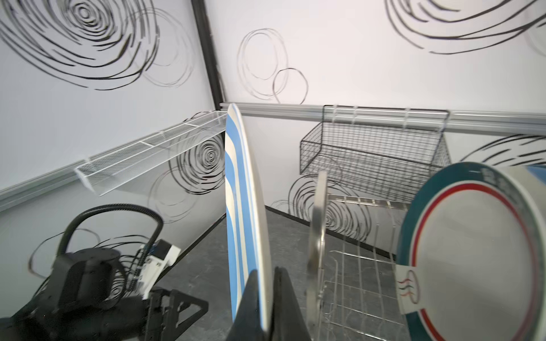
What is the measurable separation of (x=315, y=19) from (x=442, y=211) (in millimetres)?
474

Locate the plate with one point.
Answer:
(245,207)

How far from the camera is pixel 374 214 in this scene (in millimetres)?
623

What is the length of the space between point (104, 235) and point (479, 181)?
30.59 inches

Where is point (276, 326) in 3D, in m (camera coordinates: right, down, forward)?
(0.003, 0.049, 0.063)

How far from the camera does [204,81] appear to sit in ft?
2.312

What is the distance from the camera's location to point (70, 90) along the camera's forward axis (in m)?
0.431

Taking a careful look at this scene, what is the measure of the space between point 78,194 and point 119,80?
0.294 metres

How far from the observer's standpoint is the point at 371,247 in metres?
0.642

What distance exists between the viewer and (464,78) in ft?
1.224

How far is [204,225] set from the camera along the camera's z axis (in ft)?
2.730

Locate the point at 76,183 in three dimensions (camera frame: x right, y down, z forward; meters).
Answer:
(-0.468, 0.033, 0.466)

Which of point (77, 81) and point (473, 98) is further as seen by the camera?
point (77, 81)

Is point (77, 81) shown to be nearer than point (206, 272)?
Yes

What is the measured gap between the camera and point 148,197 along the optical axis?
621mm

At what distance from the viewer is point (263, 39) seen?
1.881 ft

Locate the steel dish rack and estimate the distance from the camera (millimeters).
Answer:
(319, 221), 210 millimeters

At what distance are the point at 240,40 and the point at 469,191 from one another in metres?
0.660

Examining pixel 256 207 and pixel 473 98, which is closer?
pixel 256 207
